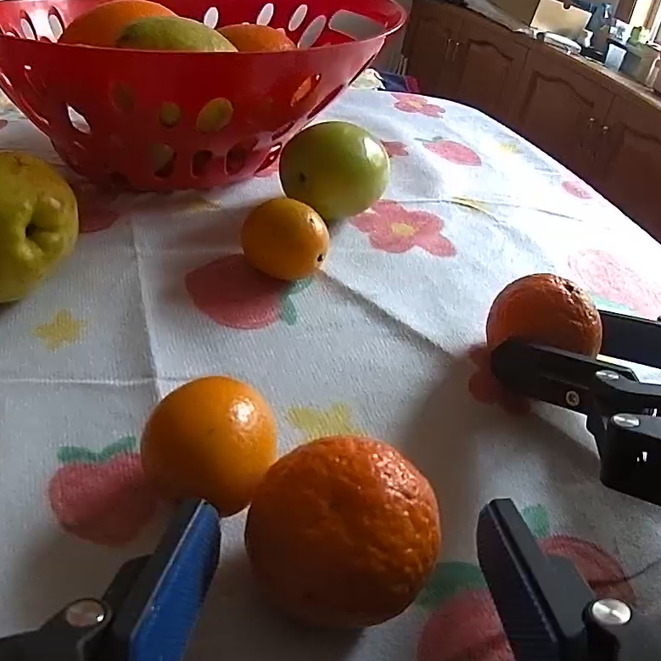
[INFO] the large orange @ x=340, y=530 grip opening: 4 centimetres
